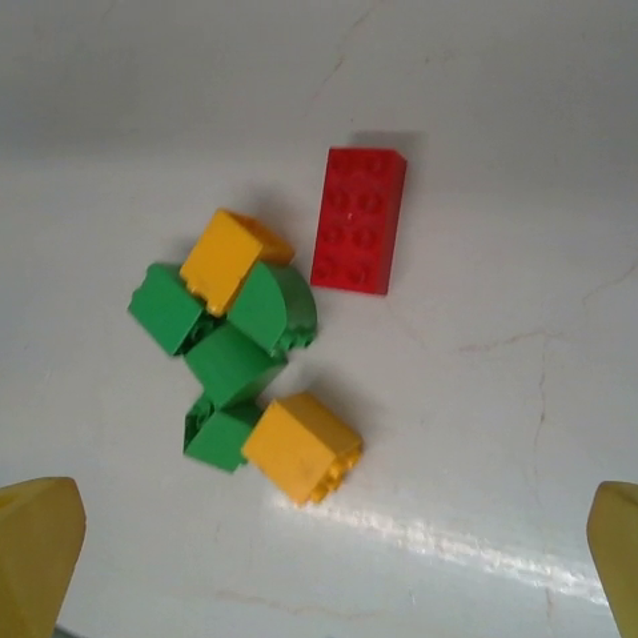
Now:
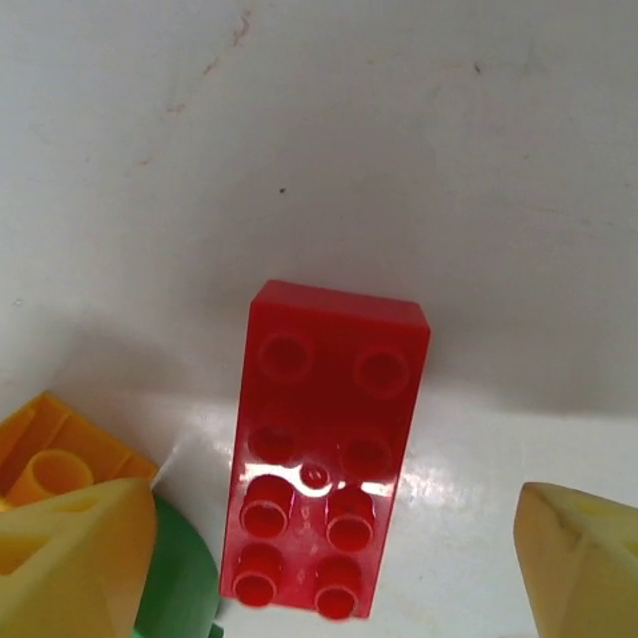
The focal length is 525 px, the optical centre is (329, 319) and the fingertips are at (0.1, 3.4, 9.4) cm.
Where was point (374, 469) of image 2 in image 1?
[372, 208]
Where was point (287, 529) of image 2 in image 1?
[336, 242]
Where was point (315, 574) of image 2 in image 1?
[347, 266]
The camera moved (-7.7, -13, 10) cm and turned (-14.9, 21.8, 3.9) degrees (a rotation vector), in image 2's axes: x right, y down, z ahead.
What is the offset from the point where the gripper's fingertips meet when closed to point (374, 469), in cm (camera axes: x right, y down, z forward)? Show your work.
In image 1: (372, 208)
Lens distortion: small
Corrected for the turn = (372, 208) rotated by (14.9, -21.8, -3.9) degrees = (146, 46)
Shift in y = 46 - 469 = -423 px
Pixels from centre = 46 - 319 = -273 px
Depth = (focal length * move down - pixels from centre * move ahead) / shift = (525 * (-13) - (-273) * 10) / (-423) = (-6825 - (-2730)) / (-423) = -4095 / (-423) = 9.7 cm
Right of the camera = (x - centre x) * depth / focal length = (374 - 329) * 9.7 / 525 = 0.8 cm
Down from the camera = (y - centre y) * depth / focal length = (469 - 319) * 9.7 / 525 = 2.8 cm
From the fingertips = (right, down, depth) - fingertips = (0.8, 2.8, 9.7) - (0.1, 3.4, 9.4) = (0.7, -0.6, 0.3) cm
Between the fingers? maybe
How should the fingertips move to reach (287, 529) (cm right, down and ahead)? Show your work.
In image 1: (336, 242)
Lens distortion: small
Corrected for the turn = (336, 242) rotated by (14.9, -21.8, -3.9) degrees = (106, 87)
Shift in y = 87 - 529 = -442 px
Pixels from centre = 87 - 319 = -232 px
Depth = (focal length * move down - pixels from centre * move ahead) / shift = (525 * (-13) - (-232) * 10) / (-442) = (-6825 - (-2320)) / (-442) = -4505 / (-442) = 10.2 cm
Right of the camera = (x - centre x) * depth / focal length = (287 - 329) * 10.2 / 525 = -0.8 cm
Down from the camera = (y - centre y) * depth / focal length = (529 - 319) * 10.2 / 525 = 4.1 cm
From the fingertips = (right, down, depth) - fingertips = (-0.8, 4.1, 10.2) - (0.1, 3.4, 9.4) = (-0.9, 0.7, 0.8) cm
Between the fingers? maybe
